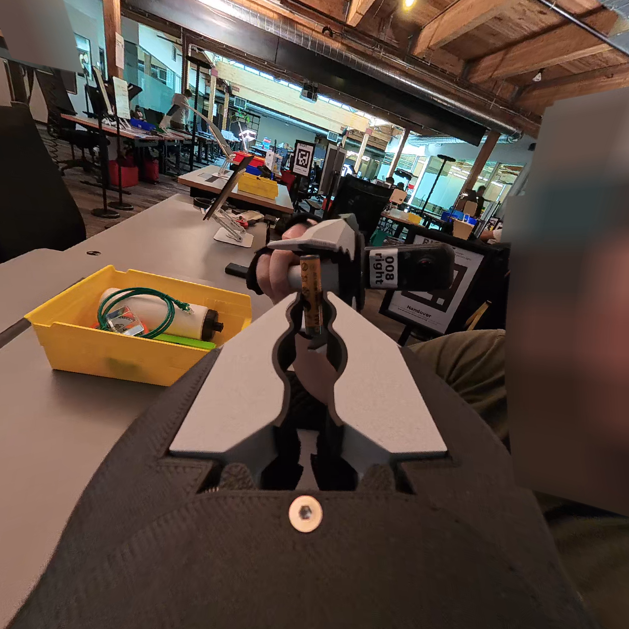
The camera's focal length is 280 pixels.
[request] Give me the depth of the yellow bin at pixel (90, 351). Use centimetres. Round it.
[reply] I'd say 42cm.
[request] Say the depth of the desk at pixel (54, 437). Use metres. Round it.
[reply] 0.35m or so.
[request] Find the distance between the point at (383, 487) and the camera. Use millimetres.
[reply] Maybe 56mm.
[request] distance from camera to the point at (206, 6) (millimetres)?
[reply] The point at (206, 6) sits about 4657mm away.
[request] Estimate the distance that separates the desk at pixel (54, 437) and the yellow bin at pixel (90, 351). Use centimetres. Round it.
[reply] Estimated: 12cm.
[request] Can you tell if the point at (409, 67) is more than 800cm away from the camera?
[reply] no
